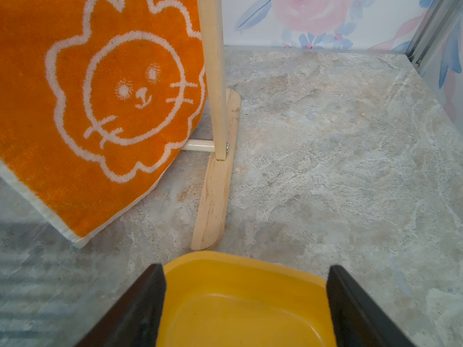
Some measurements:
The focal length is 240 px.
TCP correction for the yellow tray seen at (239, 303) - Left 0 inches, then down 5 inches
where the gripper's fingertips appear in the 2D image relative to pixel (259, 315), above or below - Above
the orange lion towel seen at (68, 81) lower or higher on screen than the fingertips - Higher
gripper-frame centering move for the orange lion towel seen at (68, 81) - Left 5 inches, then up 2 inches
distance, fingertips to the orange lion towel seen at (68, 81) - 7 inches
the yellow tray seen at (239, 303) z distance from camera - 8 inches
